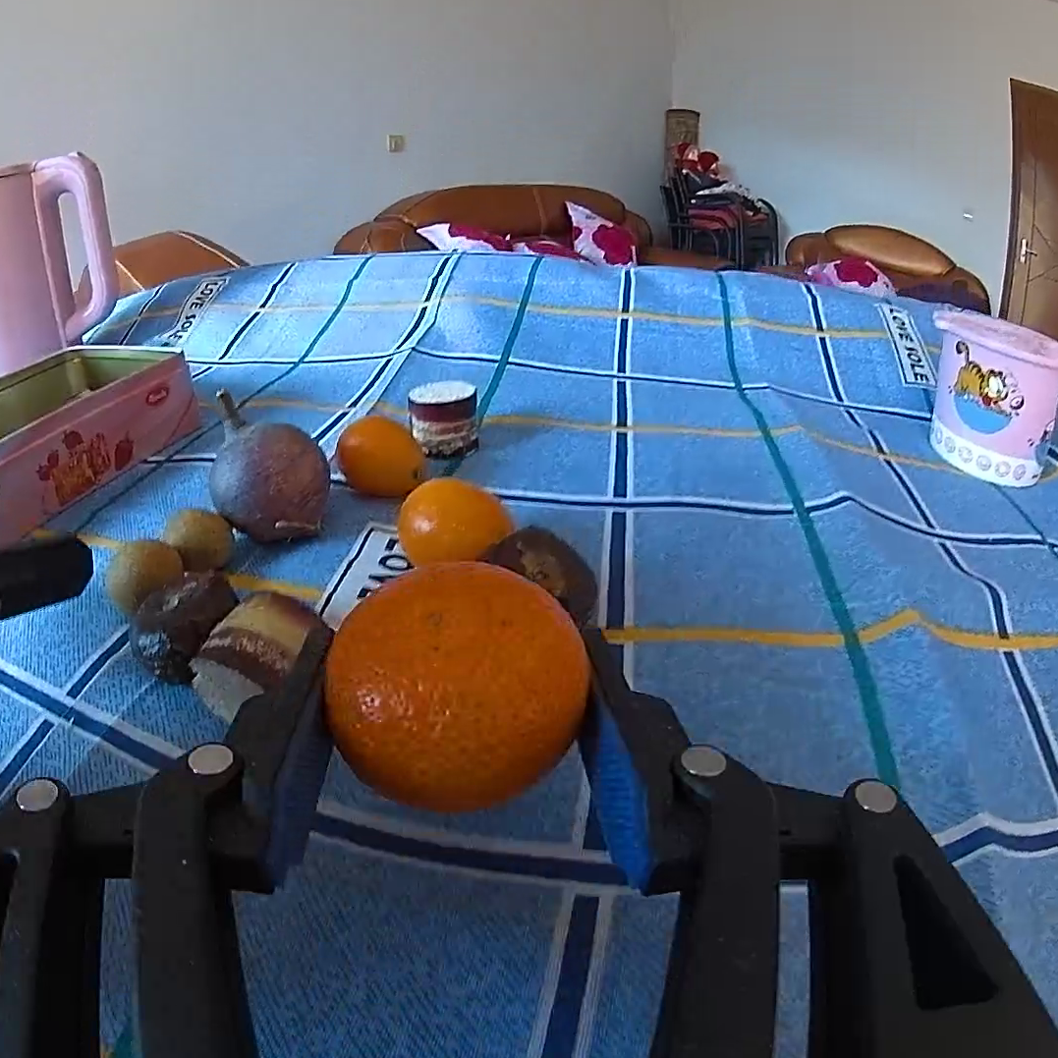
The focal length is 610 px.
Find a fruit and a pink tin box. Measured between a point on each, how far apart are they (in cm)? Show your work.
Fruit: at (457, 677), depth ≈ 8.8 cm
Pink tin box: at (48, 433), depth ≈ 24.8 cm
Gap across the image ≈ 20.5 cm
Depth gap = 24.8 - 8.8 = 16.0 cm
Straight-line distance = √(gap across the image² + depth gap²) = √(20.5² + 16.0²) = 26.0 cm
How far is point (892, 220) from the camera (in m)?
2.846
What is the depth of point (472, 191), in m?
2.751
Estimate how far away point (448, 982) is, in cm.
8.9
